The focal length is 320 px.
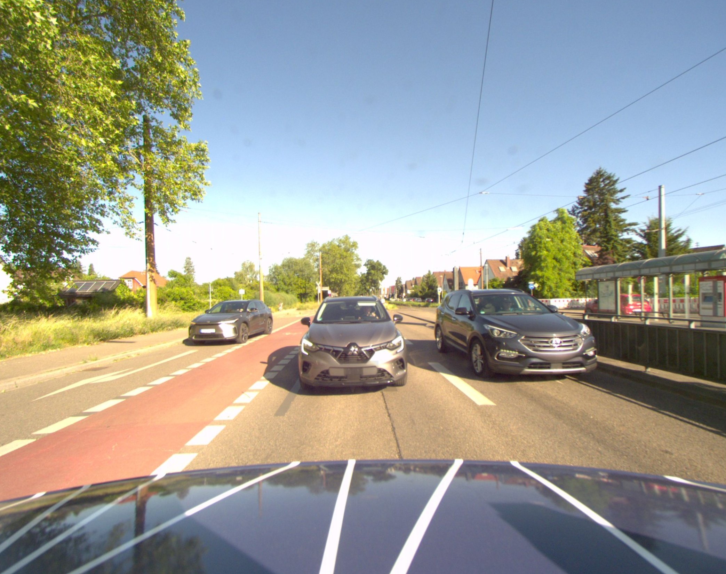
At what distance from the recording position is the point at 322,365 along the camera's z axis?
4.54m

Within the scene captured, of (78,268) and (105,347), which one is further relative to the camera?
(78,268)

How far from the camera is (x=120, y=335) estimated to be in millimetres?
11483

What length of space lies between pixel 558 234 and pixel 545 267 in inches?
184

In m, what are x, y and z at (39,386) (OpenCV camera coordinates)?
(-6.82, 2.10, 6.35)

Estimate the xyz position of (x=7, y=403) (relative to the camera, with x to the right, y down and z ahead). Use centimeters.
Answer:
(-638, 208, 536)

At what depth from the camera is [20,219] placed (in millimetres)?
12840

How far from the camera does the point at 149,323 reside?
13.7 metres

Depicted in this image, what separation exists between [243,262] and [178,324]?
6396 cm

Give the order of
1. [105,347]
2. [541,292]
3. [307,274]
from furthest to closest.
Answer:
1. [307,274]
2. [541,292]
3. [105,347]

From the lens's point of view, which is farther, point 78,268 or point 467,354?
point 78,268

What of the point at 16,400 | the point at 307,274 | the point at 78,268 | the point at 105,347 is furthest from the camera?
the point at 307,274

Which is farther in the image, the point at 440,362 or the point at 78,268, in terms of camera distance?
the point at 78,268

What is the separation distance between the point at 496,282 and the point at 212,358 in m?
60.9

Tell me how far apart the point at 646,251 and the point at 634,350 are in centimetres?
5528

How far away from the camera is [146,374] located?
24.2 ft

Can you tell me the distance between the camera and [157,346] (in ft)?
36.5

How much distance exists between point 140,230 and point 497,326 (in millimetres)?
14640

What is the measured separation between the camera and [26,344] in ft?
28.6

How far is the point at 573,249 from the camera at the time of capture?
137 ft

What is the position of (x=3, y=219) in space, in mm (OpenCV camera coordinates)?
(-14503, -2707, 12404)

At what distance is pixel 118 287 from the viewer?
3158 cm

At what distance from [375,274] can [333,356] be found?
58.8 meters
